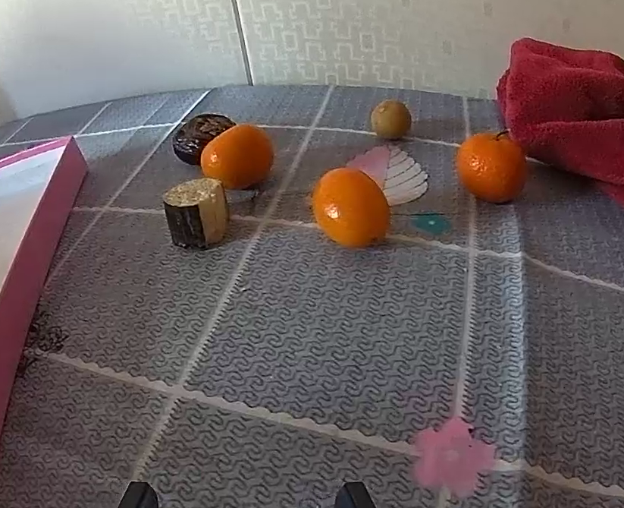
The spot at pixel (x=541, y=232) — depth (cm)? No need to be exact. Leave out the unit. 22
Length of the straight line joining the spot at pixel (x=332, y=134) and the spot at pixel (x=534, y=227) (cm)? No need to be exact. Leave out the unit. 14
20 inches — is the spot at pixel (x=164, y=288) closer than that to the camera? yes
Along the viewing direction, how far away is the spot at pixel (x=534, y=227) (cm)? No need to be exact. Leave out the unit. 23
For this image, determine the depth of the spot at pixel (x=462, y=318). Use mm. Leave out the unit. 185
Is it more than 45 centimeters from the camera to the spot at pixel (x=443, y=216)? no
